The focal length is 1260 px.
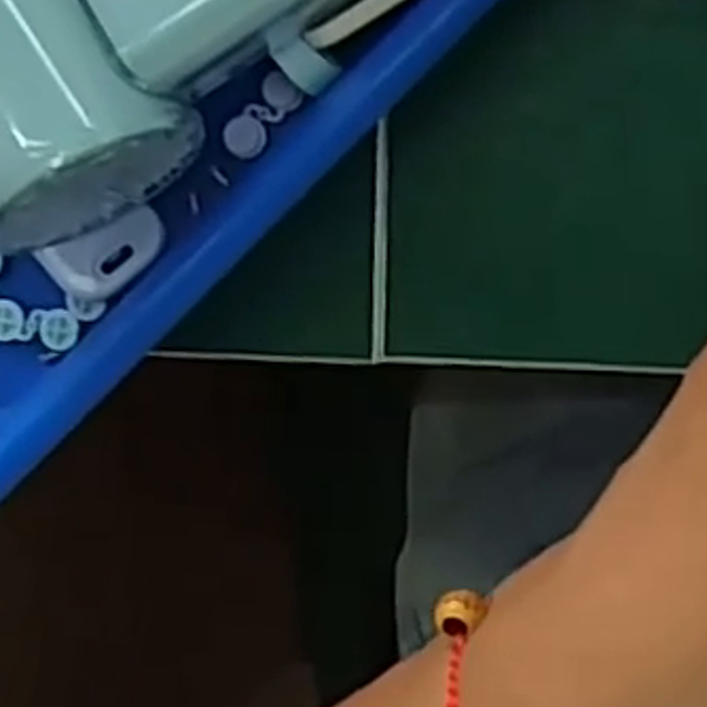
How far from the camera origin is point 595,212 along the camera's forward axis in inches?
11.97

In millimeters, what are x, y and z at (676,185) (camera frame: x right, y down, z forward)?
(78, -41, 298)

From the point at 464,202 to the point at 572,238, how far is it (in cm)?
2.8

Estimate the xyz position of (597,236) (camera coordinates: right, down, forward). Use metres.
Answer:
(0.060, -0.029, 0.305)

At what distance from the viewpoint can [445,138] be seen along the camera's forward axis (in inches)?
12.13

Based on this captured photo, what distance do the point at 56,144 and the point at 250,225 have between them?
0.144 ft

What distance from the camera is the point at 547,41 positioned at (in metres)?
0.298

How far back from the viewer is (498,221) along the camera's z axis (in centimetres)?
31.0

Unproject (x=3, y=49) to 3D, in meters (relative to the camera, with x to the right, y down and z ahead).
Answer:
(-0.072, -0.064, 0.278)

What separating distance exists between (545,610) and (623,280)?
10.5 cm

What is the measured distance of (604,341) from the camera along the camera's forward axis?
0.306 metres

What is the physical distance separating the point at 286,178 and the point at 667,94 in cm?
9.3

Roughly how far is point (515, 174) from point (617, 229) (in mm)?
29

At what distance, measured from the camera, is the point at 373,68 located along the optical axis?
28.1cm

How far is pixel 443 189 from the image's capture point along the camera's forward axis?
1.021ft

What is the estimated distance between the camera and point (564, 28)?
0.973ft

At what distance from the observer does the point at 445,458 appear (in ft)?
1.499
